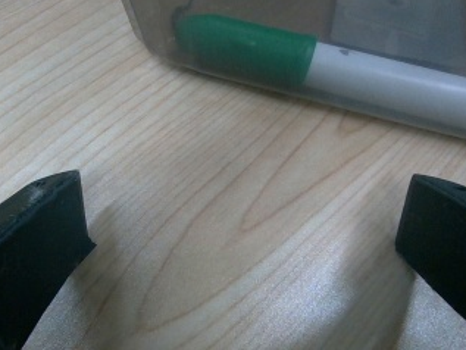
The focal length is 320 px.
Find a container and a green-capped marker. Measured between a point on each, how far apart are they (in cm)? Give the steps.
Container: at (302, 56), depth ≈ 10.2 cm
Green-capped marker: at (260, 53), depth ≈ 10.5 cm
Offset in the image plane ≈ 1.3 cm
Depth offset = 10.5 - 10.2 = 0.3 cm
Total distance = √(offset in the image plane² + depth offset²) = √(1.3² + 0.3²) = 1.3 cm
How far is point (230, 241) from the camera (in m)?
0.099
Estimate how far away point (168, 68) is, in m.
0.126
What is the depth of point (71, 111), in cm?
11.7
